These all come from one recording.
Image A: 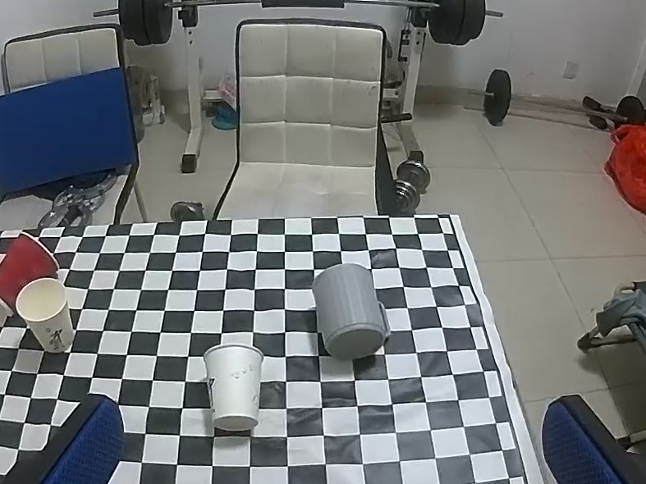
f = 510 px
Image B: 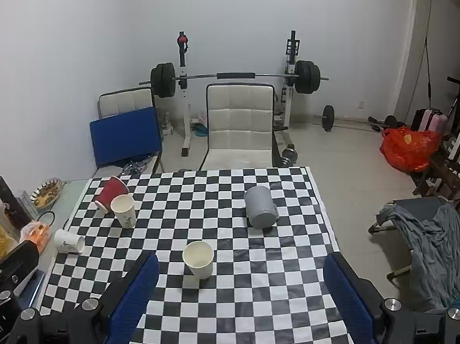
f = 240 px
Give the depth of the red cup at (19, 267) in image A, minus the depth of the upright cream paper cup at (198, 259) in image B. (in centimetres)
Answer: 9.2cm
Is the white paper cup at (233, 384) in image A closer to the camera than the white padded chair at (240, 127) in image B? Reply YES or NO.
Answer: YES
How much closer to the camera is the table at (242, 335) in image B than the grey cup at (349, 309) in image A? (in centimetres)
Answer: 15.3cm
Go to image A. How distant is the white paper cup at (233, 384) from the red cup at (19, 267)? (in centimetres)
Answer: Approximately 40.1cm
